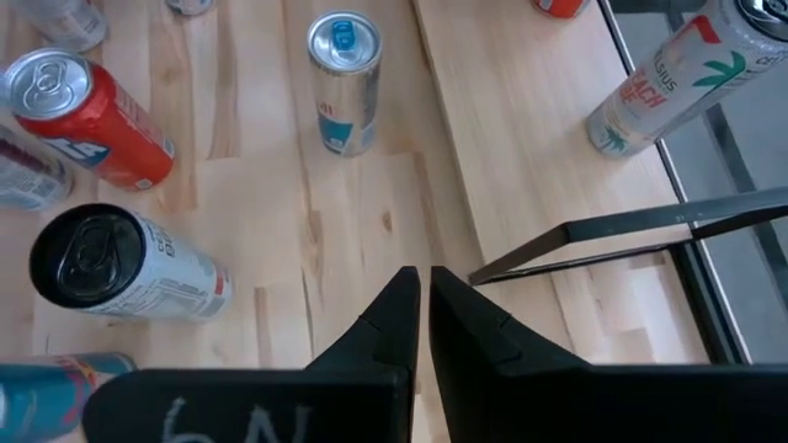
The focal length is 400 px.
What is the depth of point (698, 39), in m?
0.250
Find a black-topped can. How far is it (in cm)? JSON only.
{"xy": [117, 266], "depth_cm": 20.0}
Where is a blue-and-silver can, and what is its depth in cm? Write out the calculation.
Pixel: (342, 80)
Edges: (312, 83), (377, 83)
Size in the image = 377 - 312 = 65 px
True size ≈ 4.8 cm
Depth = focal length · true size / size in the image = 400 · 4.8 / 65 = 29.5 cm
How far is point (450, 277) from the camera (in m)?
0.097
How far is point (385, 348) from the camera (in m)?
0.063
